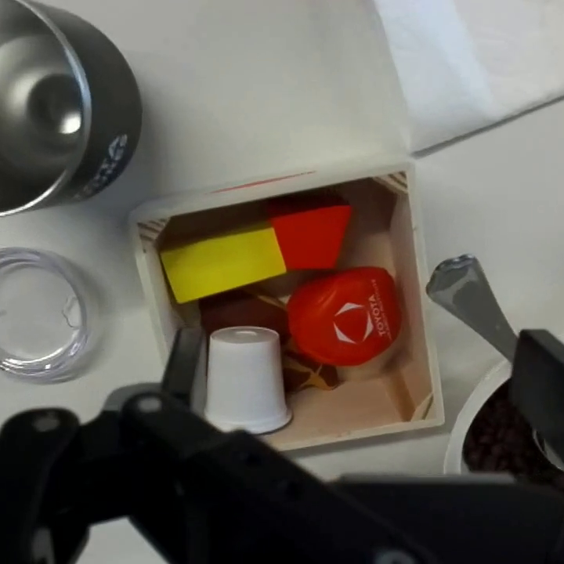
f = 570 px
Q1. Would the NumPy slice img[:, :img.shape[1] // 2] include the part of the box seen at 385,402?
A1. no

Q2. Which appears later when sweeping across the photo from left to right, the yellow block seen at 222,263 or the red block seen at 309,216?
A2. the red block

